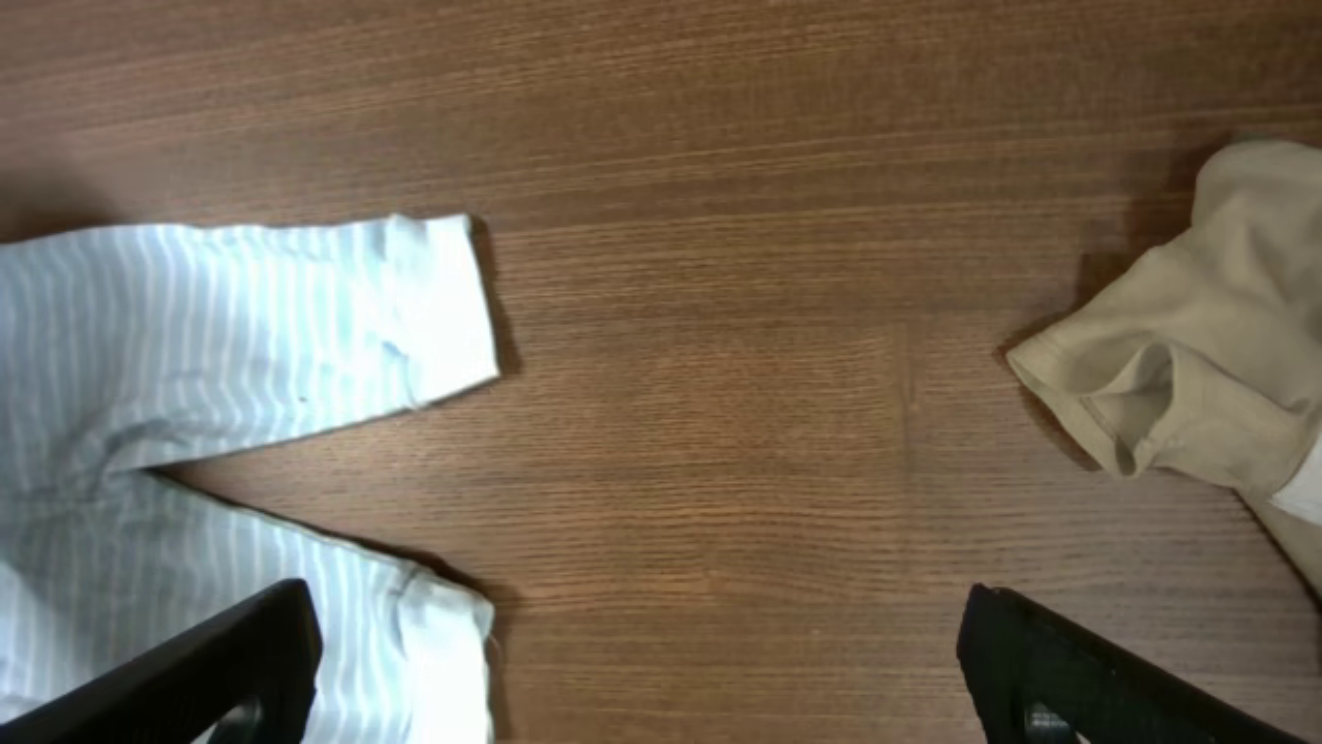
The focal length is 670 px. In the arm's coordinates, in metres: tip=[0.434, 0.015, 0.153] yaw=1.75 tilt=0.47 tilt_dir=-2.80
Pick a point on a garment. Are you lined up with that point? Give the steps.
Garment: at (203, 342)
Spot straight below the gripper: (691, 474)
Offset right in the picture ~ -0.207 m
Offset up in the picture ~ 0.053 m
Picture right, in the arm's axes = (cos(yaw), sin(yaw)) = (cos(1.75), sin(1.75)) = (-0.178, 0.984)
Picture up, in the arm's axes = (-sin(yaw), cos(yaw)) = (-0.984, -0.178)
Move = offset right * picture right + offset up * picture up = -0.207 * (-0.178, 0.984) + 0.053 * (-0.984, -0.178) = (-0.015, -0.213) m
Target = tip + move = (0.434, 0.015) + (-0.015, -0.213) = (0.419, -0.198) m
Distance to move = sqrt((-0.015)**2 + (-0.213)**2) = 0.214 m
Lined up (within 0.02 m)? 0.214 >= 0.02, so no
